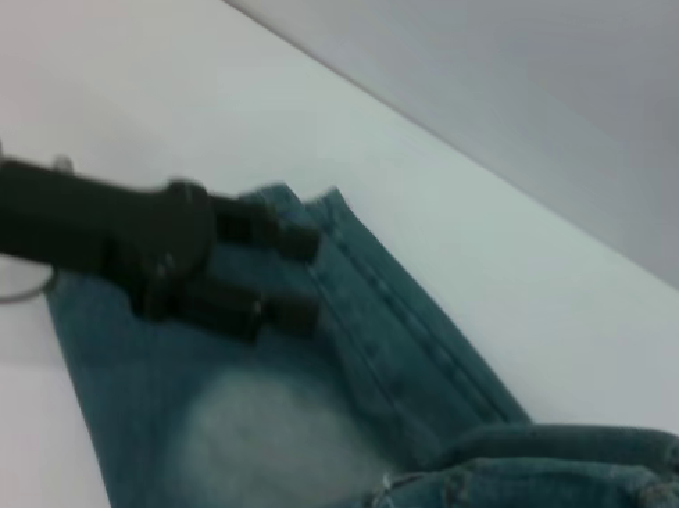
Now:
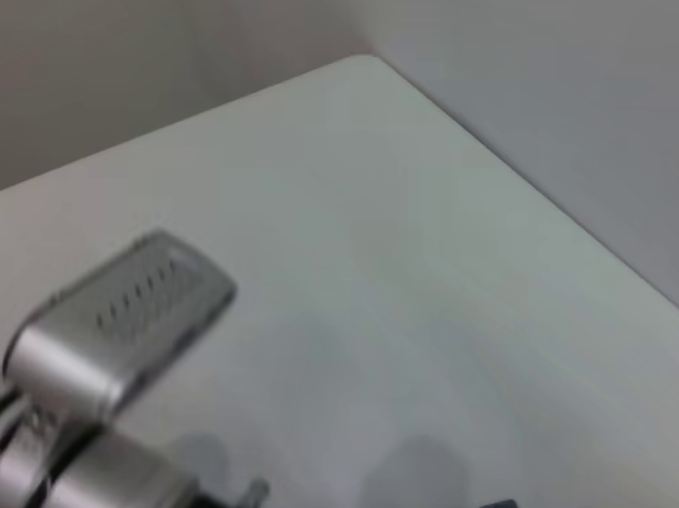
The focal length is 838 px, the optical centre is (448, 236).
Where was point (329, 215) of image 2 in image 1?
[88, 98]
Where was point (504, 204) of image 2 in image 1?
[270, 69]
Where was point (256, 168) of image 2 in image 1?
[3, 63]
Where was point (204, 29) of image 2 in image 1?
out of view
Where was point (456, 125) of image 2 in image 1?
[214, 2]
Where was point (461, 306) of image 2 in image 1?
[234, 163]
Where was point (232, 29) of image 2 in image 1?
out of view
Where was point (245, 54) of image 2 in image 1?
out of view
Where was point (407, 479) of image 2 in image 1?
hidden
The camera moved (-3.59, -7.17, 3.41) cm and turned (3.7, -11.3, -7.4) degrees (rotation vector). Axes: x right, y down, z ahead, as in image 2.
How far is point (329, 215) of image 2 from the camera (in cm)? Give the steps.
In image 1: (88, 98)
Lens distortion: small
Without the rotation = (88, 98) rotated by (-3.7, 11.3, 7.4) degrees = (288, 128)
Shift in y = 128 - 215 = -87 px
Pixels from centre = 128 - 236 = -108 px
Depth = (focal length × move down - pixels from centre × move ahead) / shift = (838 × (-7.17) - (-108) × 3.41) / (-87) = (-6008.46 - (-368.28)) / (-87) = -5640.18 / (-87) = 64.8 cm
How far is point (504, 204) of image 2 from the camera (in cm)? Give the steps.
In image 1: (270, 69)
Lens distortion: small
Without the rotation = (270, 69) rotated by (-3.7, 11.3, 7.4) degrees = (457, 117)
Shift in y = 117 - 204 = -87 px
Pixels from centre = 117 - 236 = -119 px
Depth = (focal length × move down - pixels from centre × move ahead) / shift = (838 × (-7.17) - (-119) × 3.41) / (-87) = (-6008.46 - (-405.79)) / (-87) = -5602.67 / (-87) = 64.4 cm
